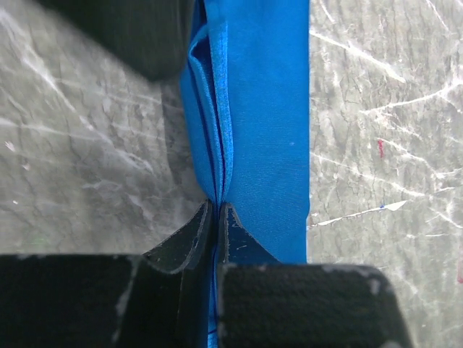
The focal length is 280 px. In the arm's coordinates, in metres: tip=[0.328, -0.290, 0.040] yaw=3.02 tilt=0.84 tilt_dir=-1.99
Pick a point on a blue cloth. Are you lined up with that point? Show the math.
Blue cloth: at (244, 81)
Where the gripper would land, going straight down: (207, 200)
Offset right in the image: about 0.021 m
Offset up in the image: about 0.072 m
Image right, in the arm's axes = (cos(yaw), sin(yaw)) = (cos(3.02), sin(3.02)) = (-0.993, 0.121)
Image up, in the arm's axes = (-sin(yaw), cos(yaw)) = (-0.121, -0.993)
Move = offset right * image right + offset up * image up = 0.021 * (-0.993, 0.121) + 0.072 * (-0.121, -0.993) = (-0.030, -0.069) m
New position = tip + move = (0.328, -0.290) + (-0.030, -0.069) = (0.298, -0.359) m
Length of the move = sqrt((-0.030)^2 + (-0.069)^2) = 0.075 m
Lined up (within 0.02 m)? 0.075 >= 0.02, so no
